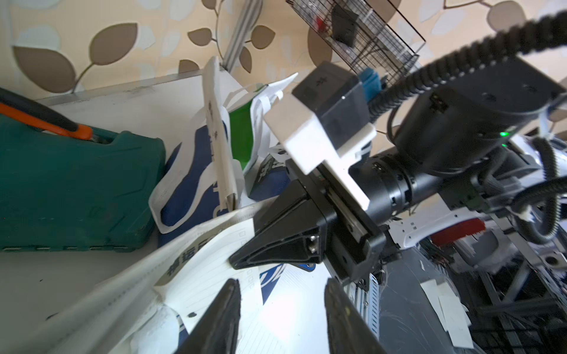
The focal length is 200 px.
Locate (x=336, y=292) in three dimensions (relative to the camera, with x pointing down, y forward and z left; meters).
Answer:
(0.045, 0.081, -0.022)

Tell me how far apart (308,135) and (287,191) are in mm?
83

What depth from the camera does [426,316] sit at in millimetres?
649

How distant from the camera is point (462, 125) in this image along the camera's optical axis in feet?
0.430

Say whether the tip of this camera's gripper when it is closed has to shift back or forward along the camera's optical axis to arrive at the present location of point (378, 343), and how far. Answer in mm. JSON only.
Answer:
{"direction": "back", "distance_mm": 35}

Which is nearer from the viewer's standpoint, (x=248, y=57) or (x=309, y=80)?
(x=309, y=80)

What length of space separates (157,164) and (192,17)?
421 mm

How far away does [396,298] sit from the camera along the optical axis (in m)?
0.612

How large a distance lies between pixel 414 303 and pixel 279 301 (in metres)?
0.527

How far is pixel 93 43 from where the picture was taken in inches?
14.91

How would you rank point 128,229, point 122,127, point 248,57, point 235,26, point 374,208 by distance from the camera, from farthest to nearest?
point 248,57, point 235,26, point 122,127, point 128,229, point 374,208

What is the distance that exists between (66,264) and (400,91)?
41.6 cm

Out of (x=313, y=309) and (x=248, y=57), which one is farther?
(x=248, y=57)

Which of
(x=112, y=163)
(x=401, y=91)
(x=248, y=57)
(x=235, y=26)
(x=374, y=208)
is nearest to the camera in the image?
(x=401, y=91)

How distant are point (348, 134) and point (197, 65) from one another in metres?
0.734

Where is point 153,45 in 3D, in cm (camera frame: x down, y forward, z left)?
(-30.3, 48.6, 32.0)

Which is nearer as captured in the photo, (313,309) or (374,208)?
(374,208)

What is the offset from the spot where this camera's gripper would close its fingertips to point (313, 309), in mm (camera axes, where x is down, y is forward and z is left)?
(225, 341, -66)

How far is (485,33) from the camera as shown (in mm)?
509

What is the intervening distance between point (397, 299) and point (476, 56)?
725mm

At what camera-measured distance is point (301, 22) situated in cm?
66.3

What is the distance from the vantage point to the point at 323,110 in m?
0.092

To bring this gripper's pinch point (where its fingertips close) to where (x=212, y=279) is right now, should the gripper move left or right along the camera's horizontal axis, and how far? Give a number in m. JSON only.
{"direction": "left", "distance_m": 0.058}

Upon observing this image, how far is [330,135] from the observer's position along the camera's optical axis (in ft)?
0.334

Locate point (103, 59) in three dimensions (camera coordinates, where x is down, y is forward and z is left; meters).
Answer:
(-0.230, 0.413, 0.375)

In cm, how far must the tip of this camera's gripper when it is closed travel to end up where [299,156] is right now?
6.1

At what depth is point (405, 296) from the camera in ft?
2.115
